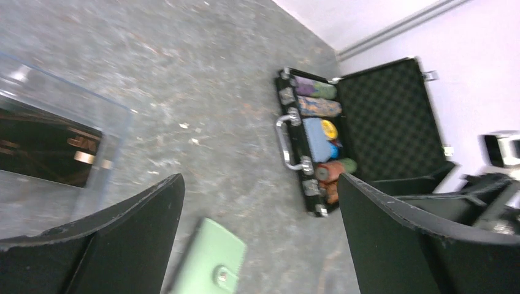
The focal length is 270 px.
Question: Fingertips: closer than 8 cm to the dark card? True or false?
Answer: False

